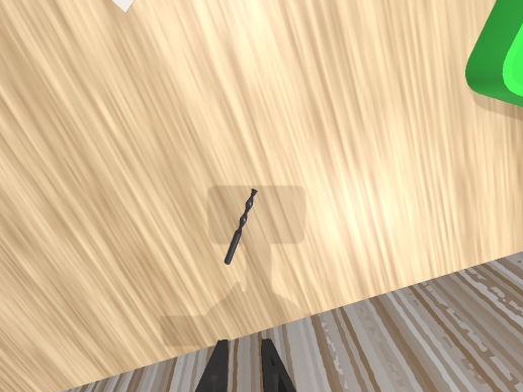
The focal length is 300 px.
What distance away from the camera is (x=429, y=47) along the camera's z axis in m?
0.185

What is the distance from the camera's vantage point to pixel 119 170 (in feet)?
0.655

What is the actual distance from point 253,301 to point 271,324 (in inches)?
1.11

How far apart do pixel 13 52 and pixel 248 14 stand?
5.50 inches

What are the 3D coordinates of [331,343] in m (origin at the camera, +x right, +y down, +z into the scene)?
(0.125, 0.266, 0.533)

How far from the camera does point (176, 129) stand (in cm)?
19.3

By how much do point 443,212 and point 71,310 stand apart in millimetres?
301

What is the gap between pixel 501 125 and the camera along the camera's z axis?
0.669 feet

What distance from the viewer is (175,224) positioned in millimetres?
215

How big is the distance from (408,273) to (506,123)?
124 millimetres

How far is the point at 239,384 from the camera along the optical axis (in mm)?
517

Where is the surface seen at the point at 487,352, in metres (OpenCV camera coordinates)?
(0.324, 0.227, 0.433)

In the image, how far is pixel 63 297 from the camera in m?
0.232

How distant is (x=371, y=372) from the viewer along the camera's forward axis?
46.2 cm

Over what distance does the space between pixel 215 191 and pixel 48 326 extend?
0.188 meters

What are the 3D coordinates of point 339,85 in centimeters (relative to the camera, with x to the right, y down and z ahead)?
(4.8, -6.9, 18.9)

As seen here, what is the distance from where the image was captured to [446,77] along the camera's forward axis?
0.191 meters
